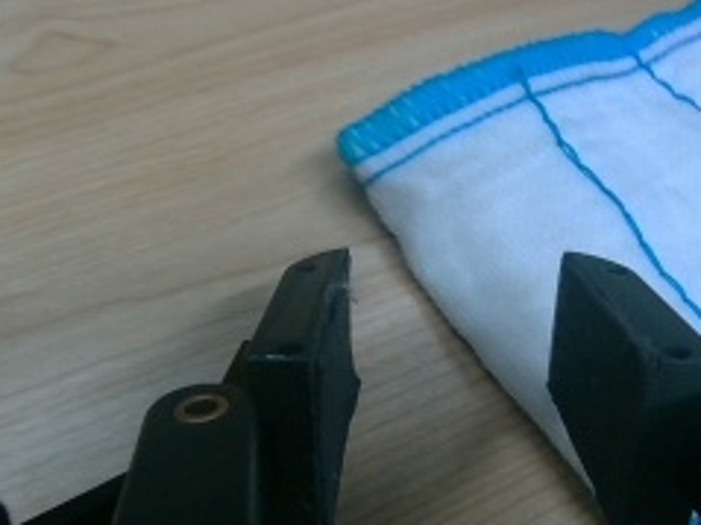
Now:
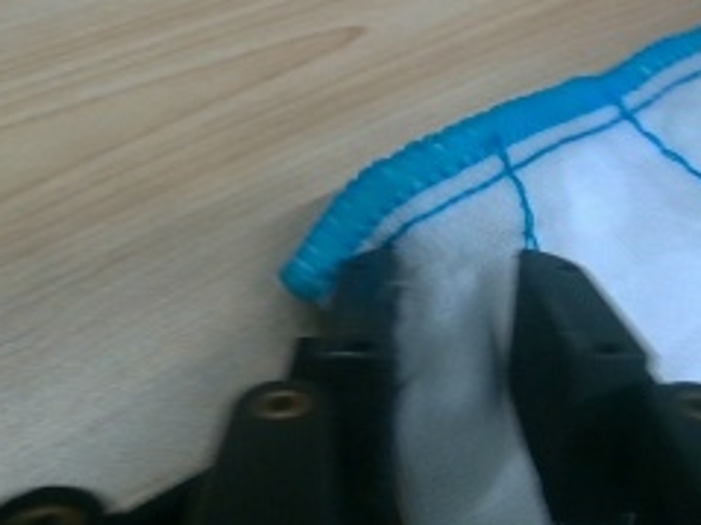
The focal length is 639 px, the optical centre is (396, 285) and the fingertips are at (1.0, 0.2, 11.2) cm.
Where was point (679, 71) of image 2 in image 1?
[679, 36]
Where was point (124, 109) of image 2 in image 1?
[274, 2]
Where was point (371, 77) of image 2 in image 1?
[464, 3]
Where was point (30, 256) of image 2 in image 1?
[207, 93]
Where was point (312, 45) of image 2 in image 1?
out of view
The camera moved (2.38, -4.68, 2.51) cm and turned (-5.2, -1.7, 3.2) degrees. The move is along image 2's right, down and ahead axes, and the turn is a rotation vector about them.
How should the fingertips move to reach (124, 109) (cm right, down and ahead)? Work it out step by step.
In image 1: (274, 2)
Lens distortion: small
Without the rotation = (274, 2) rotated by (5.2, 1.7, -3.2) degrees = (271, -61)
Shift in y = -61 - 109 = -170 px
Pixels from centre = -61 - 285 = -346 px
Depth = (focal length * move down - pixels from centre * move ahead) / shift = (639 * (-4.68) - (-346) * 2.51) / (-170) = (-2990.52 - (-868.46)) / (-170) = -2122.06 / (-170) = 12.5 cm
Right of the camera = (x - centre x) * depth / focal length = (124 - 396) * 12.5 / 639 = -5.3 cm
Down from the camera = (y - centre y) * depth / focal length = (109 - 285) * 12.5 / 639 = -3.4 cm
Offset = (right, down, depth) - fingertips = (-5.3, -3.4, 12.5) - (1.0, 0.2, 11.2) = (-6.3, -3.6, 1.3) cm
Between the fingers? no
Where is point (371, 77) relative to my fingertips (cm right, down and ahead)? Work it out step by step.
In image 1: (464, 3)
Lens distortion: small
Without the rotation = (464, 3) rotated by (5.2, 1.7, -3.2) degrees = (469, -75)
Shift in y = -75 - 77 = -152 px
Pixels from centre = -75 - 285 = -360 px
Depth = (focal length * move down - pixels from centre * move ahead) / shift = (639 * (-4.68) - (-360) * 2.51) / (-152) = (-2990.52 - (-903.6)) / (-152) = -2086.92 / (-152) = 13.7 cm
Right of the camera = (x - centre x) * depth / focal length = (371 - 396) * 13.7 / 639 = -0.5 cm
Down from the camera = (y - centre y) * depth / focal length = (77 - 285) * 13.7 / 639 = -4.5 cm
Offset = (right, down, depth) - fingertips = (-0.5, -4.5, 13.7) - (1.0, 0.2, 11.2) = (-1.5, -4.7, 2.5) cm
Between the fingers? no
